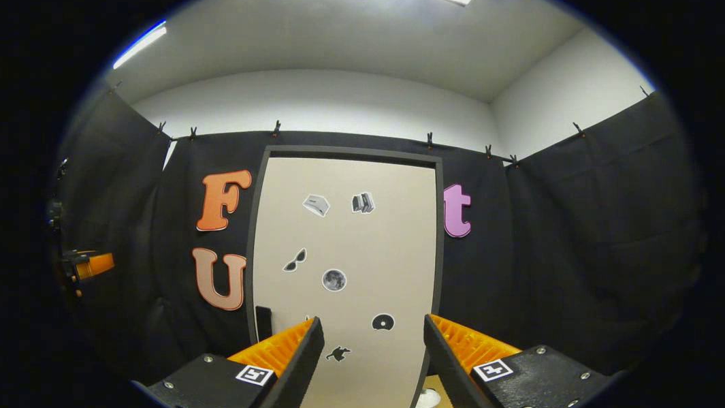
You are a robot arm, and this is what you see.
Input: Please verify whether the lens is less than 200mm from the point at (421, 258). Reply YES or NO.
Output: NO.
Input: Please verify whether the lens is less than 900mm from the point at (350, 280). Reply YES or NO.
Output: YES.
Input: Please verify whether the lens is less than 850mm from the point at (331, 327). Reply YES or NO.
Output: YES.
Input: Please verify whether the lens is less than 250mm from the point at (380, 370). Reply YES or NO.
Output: NO.
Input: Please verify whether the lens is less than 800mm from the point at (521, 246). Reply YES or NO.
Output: NO.
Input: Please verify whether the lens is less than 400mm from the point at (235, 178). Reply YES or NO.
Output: NO.
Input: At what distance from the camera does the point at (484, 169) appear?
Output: Approximately 1378mm.
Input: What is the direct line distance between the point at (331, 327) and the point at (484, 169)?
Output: Approximately 1482mm.
